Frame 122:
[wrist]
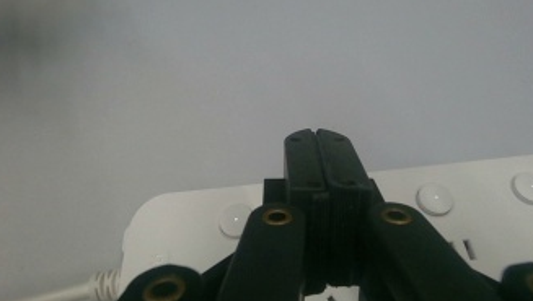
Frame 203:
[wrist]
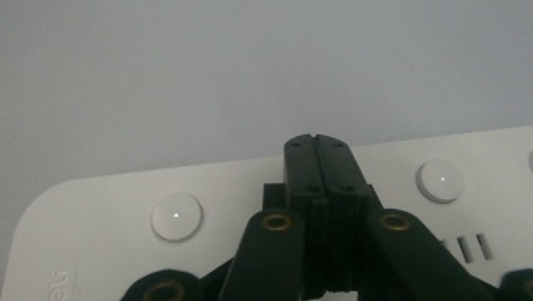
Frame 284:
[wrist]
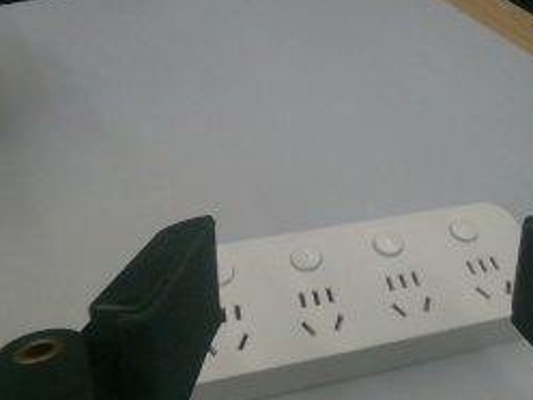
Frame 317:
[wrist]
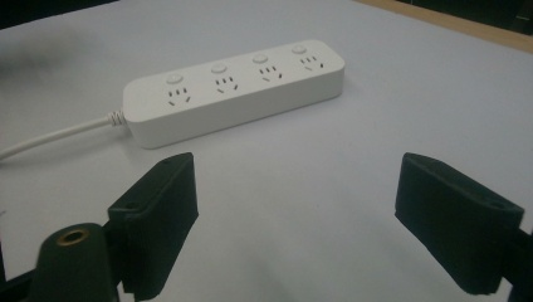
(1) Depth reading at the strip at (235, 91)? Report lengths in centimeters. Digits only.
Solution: 23.5
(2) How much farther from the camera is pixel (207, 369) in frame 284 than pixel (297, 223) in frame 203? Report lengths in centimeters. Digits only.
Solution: 12.1
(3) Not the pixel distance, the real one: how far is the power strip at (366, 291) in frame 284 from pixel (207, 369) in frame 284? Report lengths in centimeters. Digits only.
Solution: 7.7
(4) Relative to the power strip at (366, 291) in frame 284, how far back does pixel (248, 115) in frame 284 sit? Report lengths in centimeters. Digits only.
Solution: 14.0
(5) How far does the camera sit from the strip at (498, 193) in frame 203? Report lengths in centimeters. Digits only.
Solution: 11.3
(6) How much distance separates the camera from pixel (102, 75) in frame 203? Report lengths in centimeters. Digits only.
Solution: 16.7
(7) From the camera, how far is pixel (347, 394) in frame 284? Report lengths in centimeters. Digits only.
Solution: 21.2
